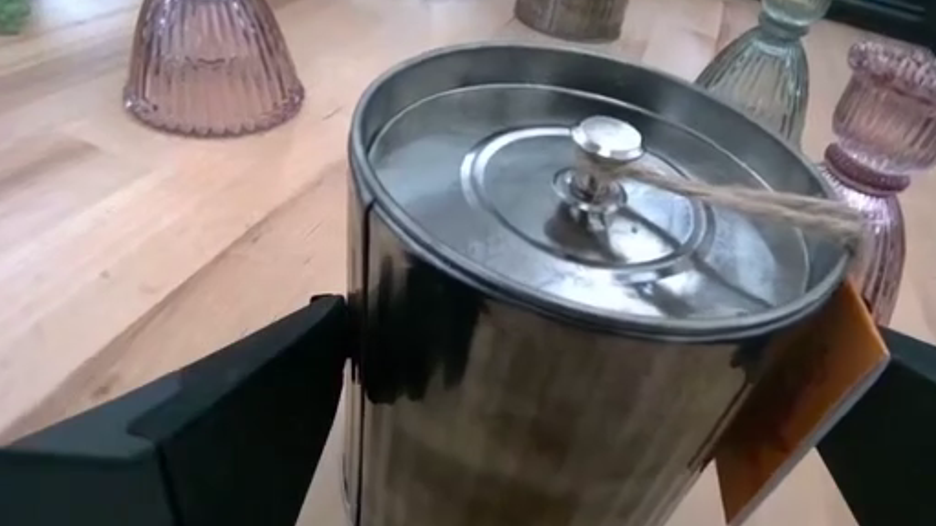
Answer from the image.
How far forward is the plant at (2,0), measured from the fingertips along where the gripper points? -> 7.5 inches
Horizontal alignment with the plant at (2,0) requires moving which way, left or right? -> left
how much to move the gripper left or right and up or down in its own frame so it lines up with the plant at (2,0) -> 9.7 inches to the left, then 2.4 inches up
